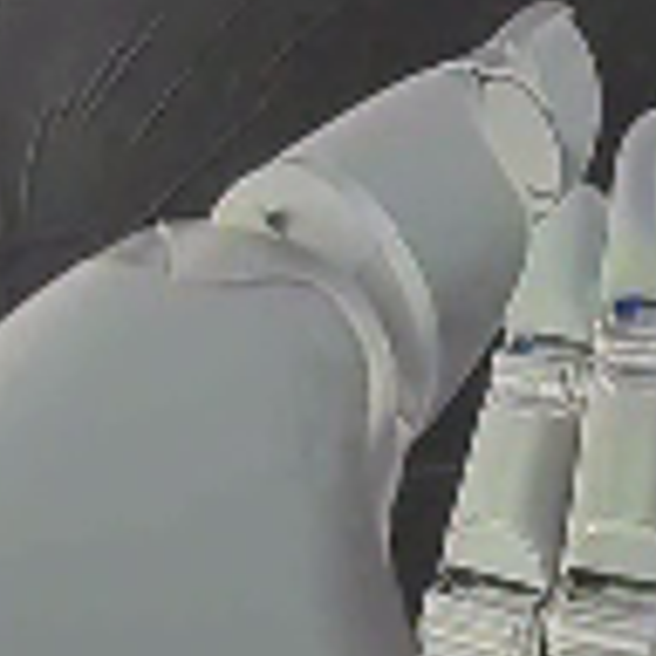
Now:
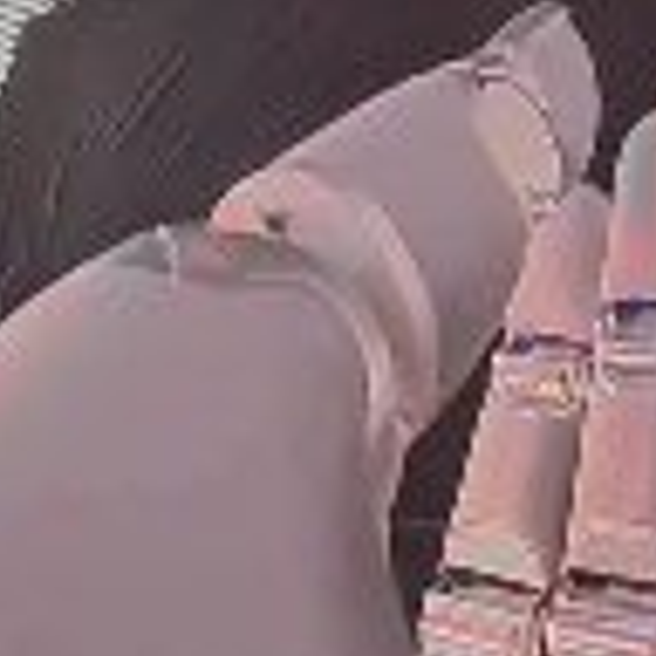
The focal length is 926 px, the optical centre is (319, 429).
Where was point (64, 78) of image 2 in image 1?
[37, 49]
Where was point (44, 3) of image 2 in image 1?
out of view
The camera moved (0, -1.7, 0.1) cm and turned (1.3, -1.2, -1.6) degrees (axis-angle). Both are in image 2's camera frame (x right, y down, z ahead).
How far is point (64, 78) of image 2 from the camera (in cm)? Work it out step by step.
Match in image 1: (37, 49)
Lens distortion: too large to triangulate
Depth: about 132.5 cm
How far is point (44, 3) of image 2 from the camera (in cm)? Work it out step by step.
Match in image 1: out of view, so can't triangulate
Depth: about 149.4 cm
